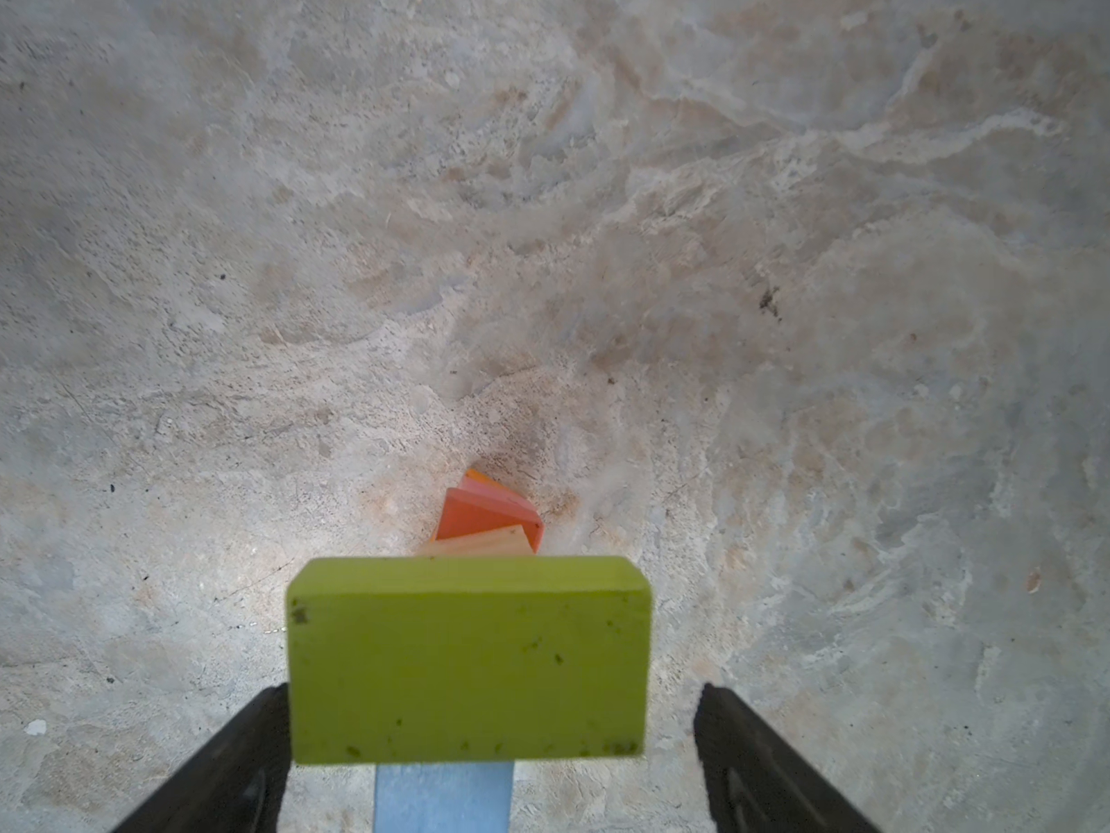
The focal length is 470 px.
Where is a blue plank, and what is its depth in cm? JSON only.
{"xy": [429, 796], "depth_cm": 9.5}
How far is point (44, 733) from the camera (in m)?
0.200
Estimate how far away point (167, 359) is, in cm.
18.3
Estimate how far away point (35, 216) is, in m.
0.175
